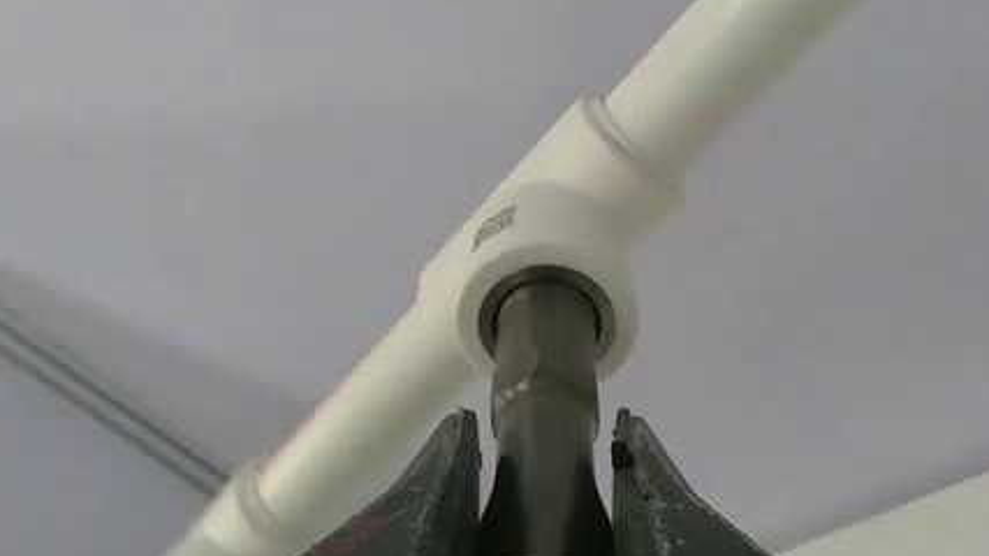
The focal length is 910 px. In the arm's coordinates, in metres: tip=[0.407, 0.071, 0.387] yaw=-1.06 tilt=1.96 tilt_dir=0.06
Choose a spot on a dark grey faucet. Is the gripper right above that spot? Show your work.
Dark grey faucet: at (540, 367)
Where the gripper would land: (551, 438)
Offset right in the picture: about 0.005 m
Offset up in the picture: about 0.010 m
Picture right, in the arm's axes = (cos(yaw), sin(yaw)) = (cos(-1.06), sin(-1.06)) = (0.489, -0.872)
Picture up, in the arm's axes = (-sin(yaw), cos(yaw)) = (0.872, 0.489)
Move = offset right * picture right + offset up * picture up = 0.005 * (0.489, -0.872) + 0.010 * (0.872, 0.489) = (0.011, 0.001) m
New position = tip + move = (0.407, 0.071) + (0.011, 0.001) = (0.418, 0.072) m
Length of the move = sqrt(0.011^2 + 0.001^2) = 0.011 m
Lined up (within 0.02 m)? 0.011 < 0.02, so yes
